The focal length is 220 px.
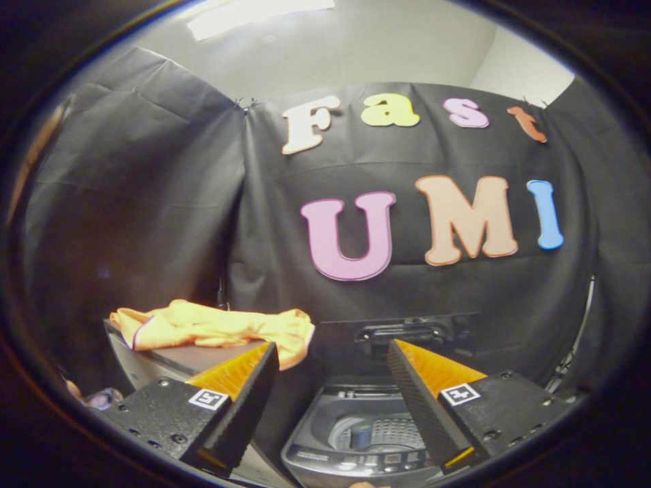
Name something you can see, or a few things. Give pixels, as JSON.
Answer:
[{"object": "open washing machine", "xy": [359, 433]}, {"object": "dark tabletop", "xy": [197, 358]}]

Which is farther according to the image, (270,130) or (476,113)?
(270,130)

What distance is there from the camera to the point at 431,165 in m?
0.639

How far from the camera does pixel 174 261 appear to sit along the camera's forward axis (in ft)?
1.965

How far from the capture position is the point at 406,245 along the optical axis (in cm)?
63.3

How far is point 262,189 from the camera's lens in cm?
84.1

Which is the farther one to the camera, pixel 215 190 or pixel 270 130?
pixel 270 130

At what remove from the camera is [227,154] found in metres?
0.829

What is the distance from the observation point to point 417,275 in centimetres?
62.2

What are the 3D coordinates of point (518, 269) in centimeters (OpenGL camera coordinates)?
(63.2, -8.7, -52.0)

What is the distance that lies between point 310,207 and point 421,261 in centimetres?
41.6

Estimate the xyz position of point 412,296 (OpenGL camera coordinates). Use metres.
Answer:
(0.266, -0.183, -0.625)

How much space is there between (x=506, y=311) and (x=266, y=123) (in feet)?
4.419

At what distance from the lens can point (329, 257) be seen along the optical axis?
72.9 cm

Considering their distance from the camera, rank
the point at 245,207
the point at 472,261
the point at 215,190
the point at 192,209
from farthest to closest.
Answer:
1. the point at 245,207
2. the point at 215,190
3. the point at 192,209
4. the point at 472,261

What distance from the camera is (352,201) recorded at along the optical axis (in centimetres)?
70.4

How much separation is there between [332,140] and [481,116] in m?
0.665

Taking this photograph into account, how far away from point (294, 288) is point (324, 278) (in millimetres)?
123
